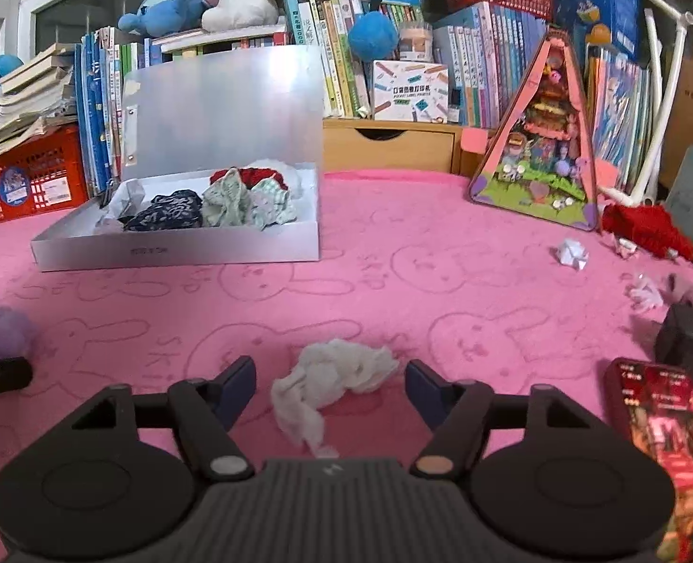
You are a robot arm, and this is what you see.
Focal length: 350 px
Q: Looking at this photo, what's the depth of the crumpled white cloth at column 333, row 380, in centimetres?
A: about 15.3cm
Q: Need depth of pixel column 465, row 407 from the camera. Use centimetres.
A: about 7.8cm
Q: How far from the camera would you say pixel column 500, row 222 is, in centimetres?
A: about 38.7cm
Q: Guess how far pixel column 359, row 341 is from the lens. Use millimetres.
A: about 208mm
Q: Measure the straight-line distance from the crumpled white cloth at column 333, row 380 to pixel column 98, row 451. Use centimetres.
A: about 11.1cm
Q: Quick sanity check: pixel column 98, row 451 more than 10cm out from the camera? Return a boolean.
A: false
